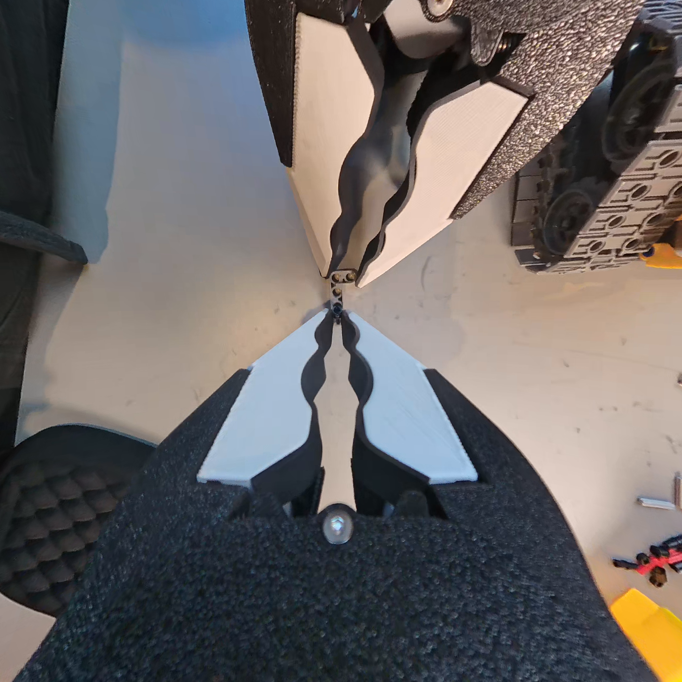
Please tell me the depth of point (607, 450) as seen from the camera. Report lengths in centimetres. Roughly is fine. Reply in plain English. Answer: 19 centimeters from the camera.
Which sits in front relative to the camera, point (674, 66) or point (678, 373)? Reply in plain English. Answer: Closer: point (674, 66)
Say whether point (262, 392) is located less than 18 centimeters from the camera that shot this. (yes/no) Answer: yes
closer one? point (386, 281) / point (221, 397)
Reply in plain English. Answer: point (221, 397)
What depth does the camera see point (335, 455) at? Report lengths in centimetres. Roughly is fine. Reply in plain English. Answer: Close to 19 centimeters.
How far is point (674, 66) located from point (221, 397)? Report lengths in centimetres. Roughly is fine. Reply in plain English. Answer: The distance is about 17 centimeters.
